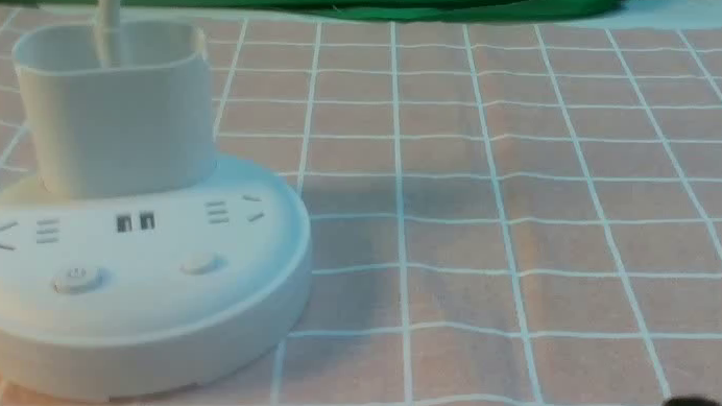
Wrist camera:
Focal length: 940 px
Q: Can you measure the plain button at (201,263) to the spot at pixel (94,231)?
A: around 4.8 cm
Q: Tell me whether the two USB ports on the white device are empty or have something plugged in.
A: Both USB ports are empty.
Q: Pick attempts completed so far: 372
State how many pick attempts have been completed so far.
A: 372 pick attempts have been completed so far.
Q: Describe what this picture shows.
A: A round white power strip with sockets, USB ports and buttons sits on a pinkish cloth with a white grid pattern, with a white cup-like holder on top of it and something green along the far edge.
